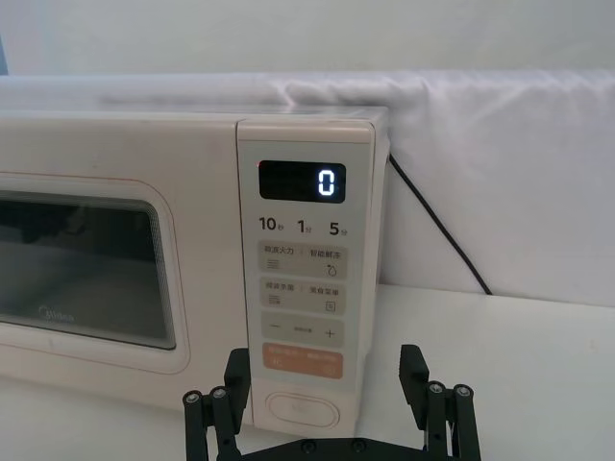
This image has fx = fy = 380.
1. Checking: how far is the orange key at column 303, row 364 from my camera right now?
269 millimetres
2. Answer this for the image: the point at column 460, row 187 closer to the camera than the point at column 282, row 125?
No
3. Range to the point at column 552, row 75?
428 millimetres
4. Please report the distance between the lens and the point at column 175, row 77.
536 millimetres
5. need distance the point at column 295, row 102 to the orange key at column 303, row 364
353 millimetres
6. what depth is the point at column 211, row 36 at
626 millimetres
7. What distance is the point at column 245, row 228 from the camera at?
242 millimetres
